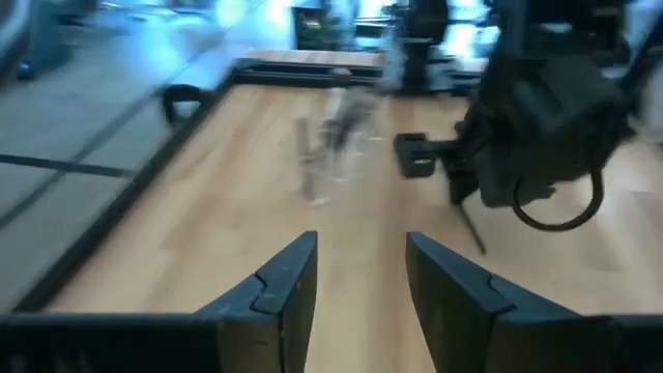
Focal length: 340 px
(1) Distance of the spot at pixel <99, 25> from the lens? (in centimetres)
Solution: 358.7 cm from the camera.
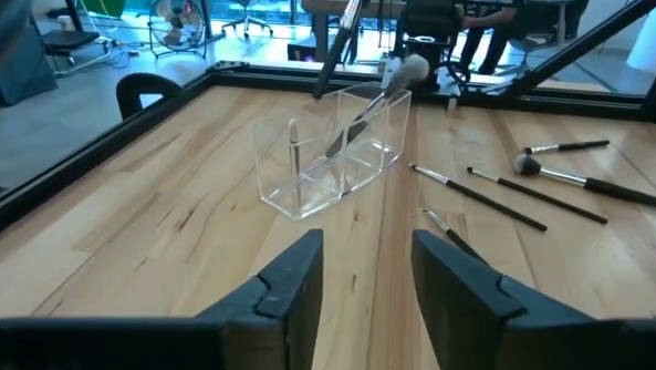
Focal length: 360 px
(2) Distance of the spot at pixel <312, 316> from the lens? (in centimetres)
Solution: 8.4 cm from the camera.
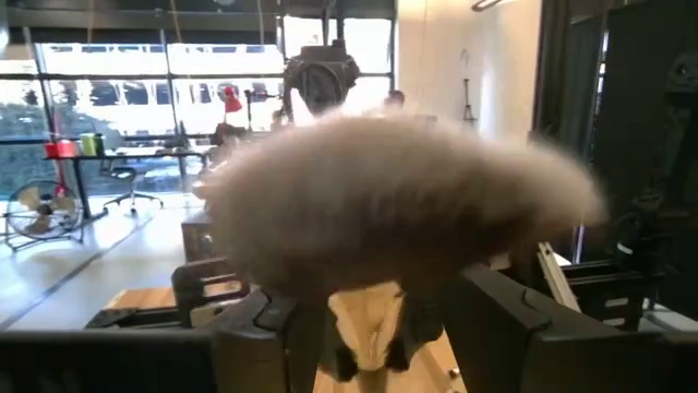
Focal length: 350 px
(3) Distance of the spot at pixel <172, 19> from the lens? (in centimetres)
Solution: 365.5 cm from the camera.
